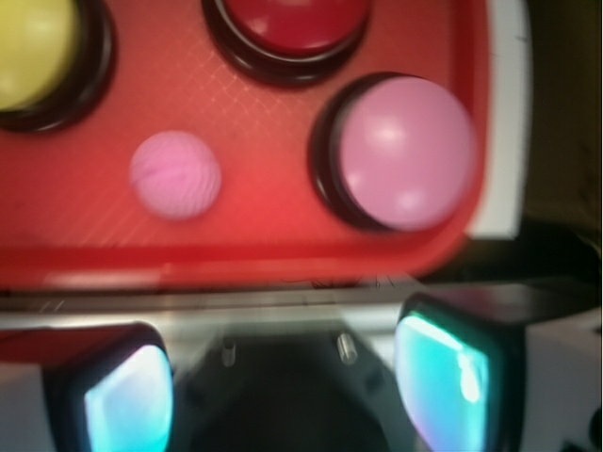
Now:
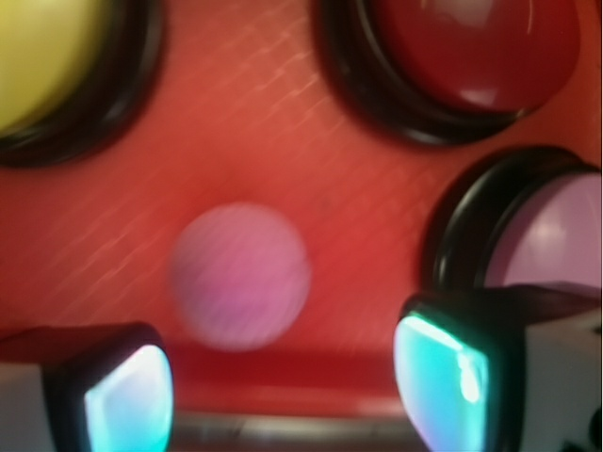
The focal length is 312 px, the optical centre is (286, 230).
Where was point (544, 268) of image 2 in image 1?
[369, 146]
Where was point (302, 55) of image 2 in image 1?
[202, 41]
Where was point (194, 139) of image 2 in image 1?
[141, 103]
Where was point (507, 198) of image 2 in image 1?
[340, 106]
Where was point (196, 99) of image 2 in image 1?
[139, 78]
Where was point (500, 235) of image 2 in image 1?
[336, 129]
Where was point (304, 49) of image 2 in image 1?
[203, 37]
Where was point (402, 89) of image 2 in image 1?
[256, 49]
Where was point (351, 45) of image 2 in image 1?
[222, 28]
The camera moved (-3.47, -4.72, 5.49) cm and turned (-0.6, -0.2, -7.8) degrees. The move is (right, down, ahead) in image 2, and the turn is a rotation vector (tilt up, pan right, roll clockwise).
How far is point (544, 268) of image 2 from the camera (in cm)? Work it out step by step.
In image 1: (369, 146)
Lens distortion: too large to triangulate
Depth by eye ≈ 9.0 cm
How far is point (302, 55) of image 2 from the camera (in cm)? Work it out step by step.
In image 1: (202, 41)
Lens distortion: too large to triangulate
Depth by eye ≈ 10.2 cm
